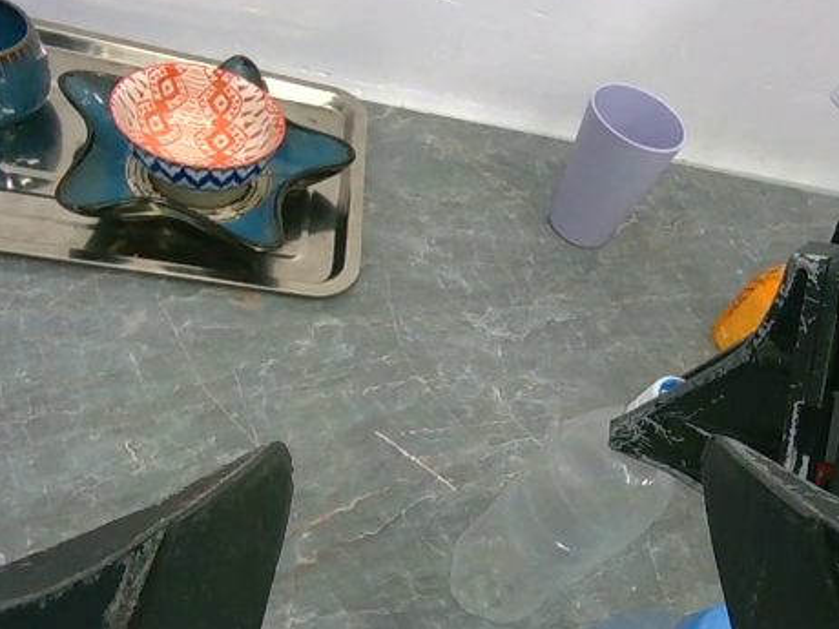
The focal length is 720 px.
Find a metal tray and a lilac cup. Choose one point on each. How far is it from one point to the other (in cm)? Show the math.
Metal tray: at (17, 217), depth ≈ 49.3 cm
Lilac cup: at (650, 130), depth ≈ 62.8 cm
Difference in the image plane ≈ 48.0 cm
Depth difference = 62.8 - 49.3 = 13.5 cm
Straight-line distance = √(difference in the image plane² + depth difference²) = √(48.0² + 13.5²) = 49.9 cm
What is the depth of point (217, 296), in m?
0.511
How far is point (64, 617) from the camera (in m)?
0.073
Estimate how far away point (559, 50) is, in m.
0.713
